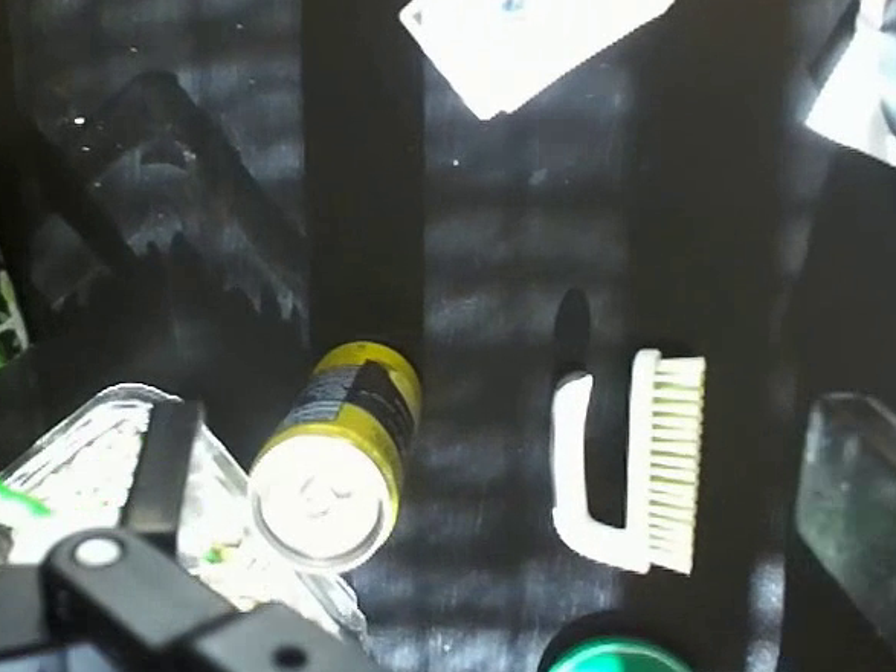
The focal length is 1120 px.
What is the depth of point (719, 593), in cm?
54.7
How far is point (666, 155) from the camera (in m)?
0.507
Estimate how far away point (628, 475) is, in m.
0.539
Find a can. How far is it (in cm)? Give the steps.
Pixel: (325, 483)
Edge pixels: (283, 419), (399, 493)
Apparent size = √((399 - 283)² + (493 - 419)²) = 138 px
Actual size ≈ 5.2 cm
Distance = focal length × actual size / apparent size = 1120 × 5.2 / 138 = 42.2 cm
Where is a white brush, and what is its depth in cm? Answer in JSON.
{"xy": [651, 544], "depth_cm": 51.7}
